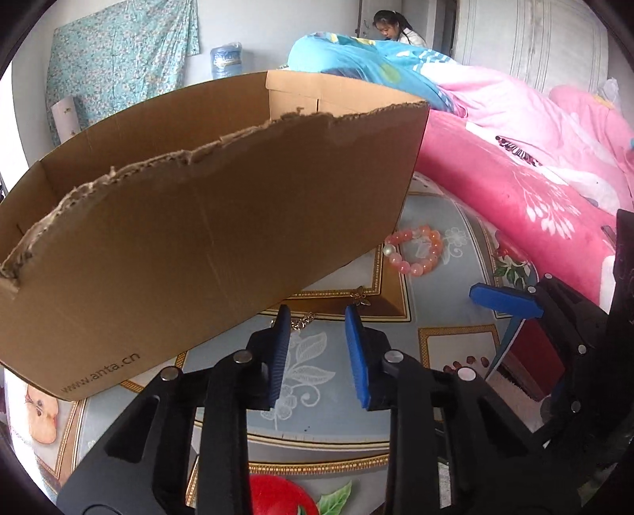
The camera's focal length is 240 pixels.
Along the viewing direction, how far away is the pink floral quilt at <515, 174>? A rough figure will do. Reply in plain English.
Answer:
Approximately 25 centimetres.
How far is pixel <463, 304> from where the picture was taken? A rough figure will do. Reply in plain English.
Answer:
About 15 centimetres from the camera.
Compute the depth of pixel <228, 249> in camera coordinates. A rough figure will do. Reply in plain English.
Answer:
Looks like 10 centimetres.
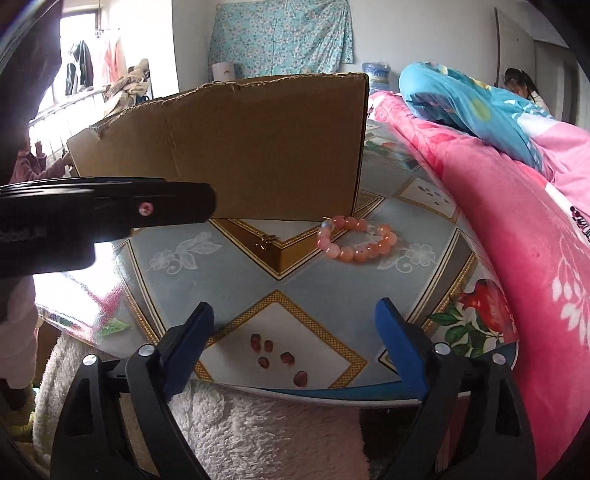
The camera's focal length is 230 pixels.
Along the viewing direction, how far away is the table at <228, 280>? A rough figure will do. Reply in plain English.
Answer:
Approximately 14 centimetres.
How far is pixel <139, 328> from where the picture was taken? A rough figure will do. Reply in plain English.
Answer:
About 11 centimetres from the camera.
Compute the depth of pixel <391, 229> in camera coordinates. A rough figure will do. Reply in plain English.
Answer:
Looks like 17 centimetres.
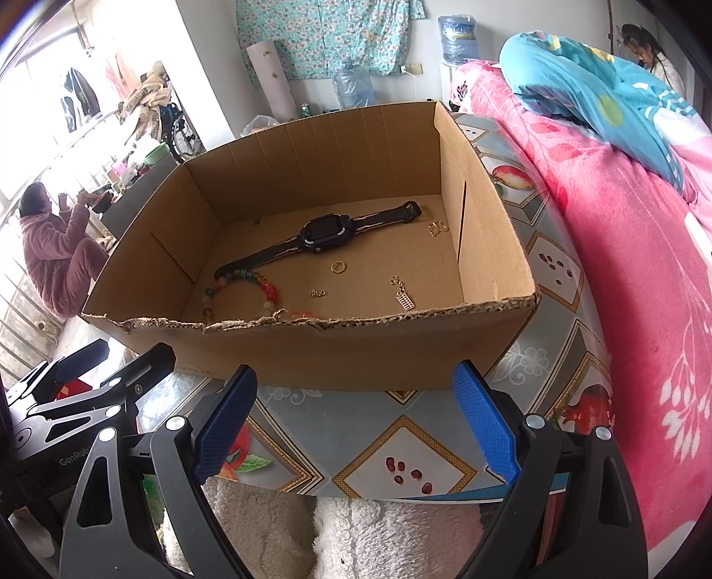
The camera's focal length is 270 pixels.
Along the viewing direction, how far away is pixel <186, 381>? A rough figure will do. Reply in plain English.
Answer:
Approximately 22 centimetres.
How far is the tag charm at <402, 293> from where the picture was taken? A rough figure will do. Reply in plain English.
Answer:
About 22 centimetres from the camera.
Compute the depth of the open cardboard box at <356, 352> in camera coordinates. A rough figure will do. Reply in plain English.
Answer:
Looks like 12 centimetres.
